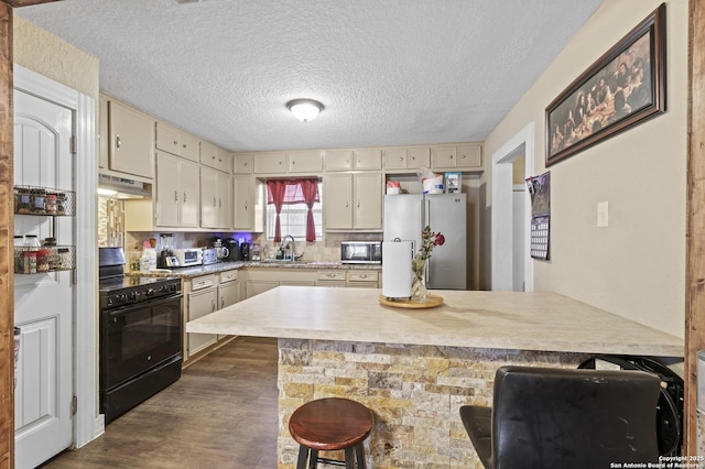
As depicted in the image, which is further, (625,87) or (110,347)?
(110,347)

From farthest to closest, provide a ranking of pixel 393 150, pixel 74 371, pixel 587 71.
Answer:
pixel 393 150, pixel 74 371, pixel 587 71

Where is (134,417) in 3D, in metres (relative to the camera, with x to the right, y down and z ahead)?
(-1.57, 1.32, 2.35)

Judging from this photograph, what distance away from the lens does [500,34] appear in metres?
1.87

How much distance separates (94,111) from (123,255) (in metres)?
1.45

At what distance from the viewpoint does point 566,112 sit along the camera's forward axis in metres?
1.92

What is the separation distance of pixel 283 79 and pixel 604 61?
1943mm

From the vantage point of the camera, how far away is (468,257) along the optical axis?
169 inches

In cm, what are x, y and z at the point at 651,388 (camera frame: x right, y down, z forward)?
(73, 37, 79)

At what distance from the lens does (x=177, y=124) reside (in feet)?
11.3

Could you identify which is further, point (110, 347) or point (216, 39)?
point (110, 347)

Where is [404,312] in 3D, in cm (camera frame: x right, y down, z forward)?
(24, 36, 151)

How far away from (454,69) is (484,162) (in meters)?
2.01

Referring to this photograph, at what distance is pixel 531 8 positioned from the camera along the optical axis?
164 cm

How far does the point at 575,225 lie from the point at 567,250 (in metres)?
0.17

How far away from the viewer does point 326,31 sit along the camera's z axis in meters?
1.84

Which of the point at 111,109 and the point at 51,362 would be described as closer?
the point at 51,362

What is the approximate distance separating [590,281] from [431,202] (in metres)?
2.25

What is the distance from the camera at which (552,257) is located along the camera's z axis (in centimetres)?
211

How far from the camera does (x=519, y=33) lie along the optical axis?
6.08ft

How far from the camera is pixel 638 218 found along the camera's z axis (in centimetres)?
135

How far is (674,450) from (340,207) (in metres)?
3.76

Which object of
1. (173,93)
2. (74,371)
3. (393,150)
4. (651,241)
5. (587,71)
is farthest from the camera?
(393,150)
